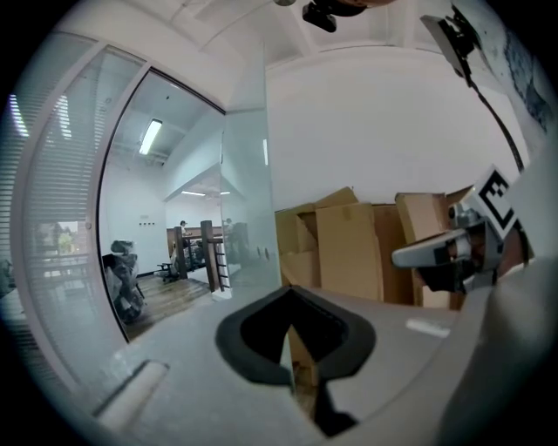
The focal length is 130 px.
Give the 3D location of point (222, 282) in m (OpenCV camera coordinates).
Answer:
(-0.933, 0.946, 1.757)

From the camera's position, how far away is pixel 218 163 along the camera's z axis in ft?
5.57

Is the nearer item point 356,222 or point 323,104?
point 356,222

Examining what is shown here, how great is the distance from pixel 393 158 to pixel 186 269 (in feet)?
12.40

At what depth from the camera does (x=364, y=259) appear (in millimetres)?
554

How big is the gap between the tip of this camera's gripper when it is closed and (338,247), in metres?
0.57

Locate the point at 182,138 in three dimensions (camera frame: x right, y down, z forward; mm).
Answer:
(-2454, -1984, 2366)

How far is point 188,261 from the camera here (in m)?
2.72

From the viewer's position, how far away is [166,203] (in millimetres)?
2817

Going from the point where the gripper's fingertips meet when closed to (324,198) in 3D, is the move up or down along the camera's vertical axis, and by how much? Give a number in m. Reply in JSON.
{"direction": "up", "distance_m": 0.193}

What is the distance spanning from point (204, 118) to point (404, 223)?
3.31 m

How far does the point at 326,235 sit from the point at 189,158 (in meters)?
2.85

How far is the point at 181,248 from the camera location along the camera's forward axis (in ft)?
7.98

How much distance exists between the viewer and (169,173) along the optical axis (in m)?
2.57

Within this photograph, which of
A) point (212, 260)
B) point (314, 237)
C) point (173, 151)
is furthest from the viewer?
point (173, 151)

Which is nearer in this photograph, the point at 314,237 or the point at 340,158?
the point at 314,237

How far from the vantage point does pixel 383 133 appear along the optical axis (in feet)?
2.35

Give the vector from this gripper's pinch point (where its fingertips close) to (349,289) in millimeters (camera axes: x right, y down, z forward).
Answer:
(298, 277, 431)

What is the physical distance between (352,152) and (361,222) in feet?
1.80

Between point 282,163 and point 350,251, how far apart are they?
85.2 centimetres

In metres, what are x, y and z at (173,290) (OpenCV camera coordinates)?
(-2.040, 1.301, 1.813)

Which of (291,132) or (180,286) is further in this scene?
(180,286)

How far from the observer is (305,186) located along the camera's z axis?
0.95m

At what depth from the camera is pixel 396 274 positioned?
0.51 m

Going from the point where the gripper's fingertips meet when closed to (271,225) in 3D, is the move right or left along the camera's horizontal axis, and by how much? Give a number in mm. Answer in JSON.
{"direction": "left", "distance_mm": 41}

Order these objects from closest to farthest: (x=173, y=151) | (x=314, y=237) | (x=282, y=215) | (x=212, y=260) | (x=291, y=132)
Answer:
(x=314, y=237), (x=282, y=215), (x=291, y=132), (x=212, y=260), (x=173, y=151)

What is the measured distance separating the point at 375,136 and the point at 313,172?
549mm
